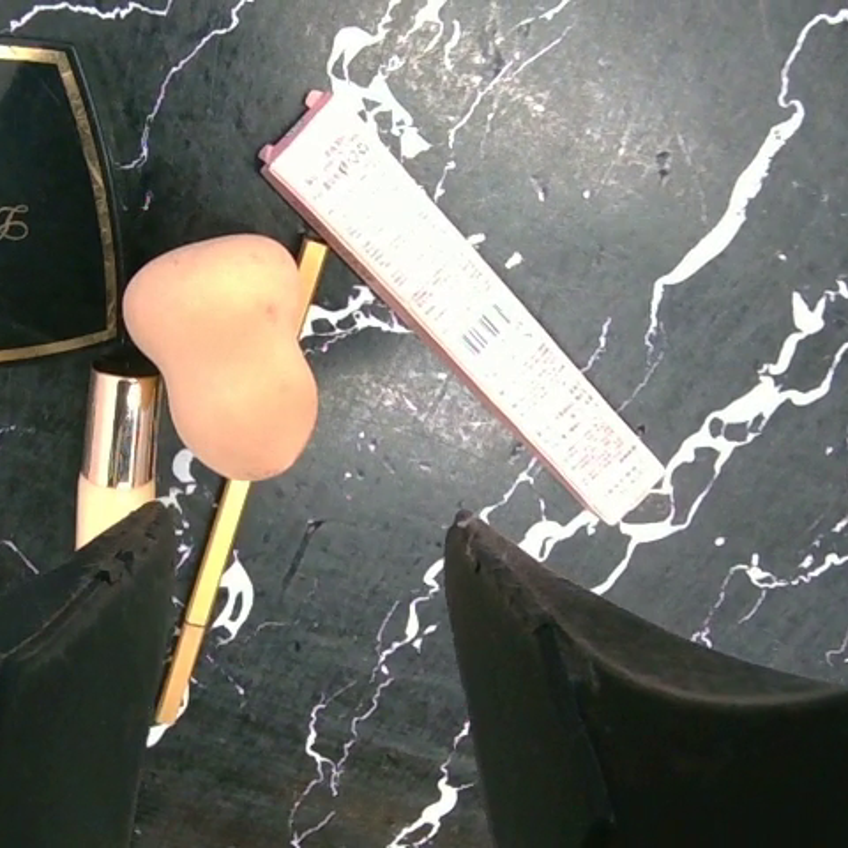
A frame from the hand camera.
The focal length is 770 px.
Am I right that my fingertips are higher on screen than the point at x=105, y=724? Yes
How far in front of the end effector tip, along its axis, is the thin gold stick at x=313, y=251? ~6.4 centimeters
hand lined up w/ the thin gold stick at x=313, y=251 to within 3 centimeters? Yes
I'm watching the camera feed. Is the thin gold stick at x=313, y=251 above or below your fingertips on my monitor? Above
